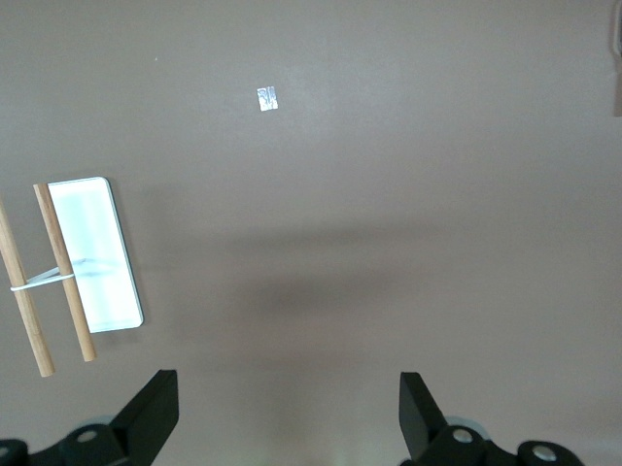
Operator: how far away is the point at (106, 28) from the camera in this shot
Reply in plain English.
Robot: The point at (106, 28) sits about 51 centimeters away.
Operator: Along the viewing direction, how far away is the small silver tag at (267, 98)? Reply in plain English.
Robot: Roughly 53 centimeters.
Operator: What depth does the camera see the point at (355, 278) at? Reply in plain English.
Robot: 59 centimeters from the camera.
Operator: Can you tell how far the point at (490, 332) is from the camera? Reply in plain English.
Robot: It's about 61 centimeters away.
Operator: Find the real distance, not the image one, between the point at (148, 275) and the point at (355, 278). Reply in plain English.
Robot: Straight line: 32 centimeters.
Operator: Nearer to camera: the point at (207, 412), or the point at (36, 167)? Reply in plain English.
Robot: The point at (36, 167) is closest.
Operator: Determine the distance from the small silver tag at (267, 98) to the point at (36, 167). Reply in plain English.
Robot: Around 36 centimeters, point to point.
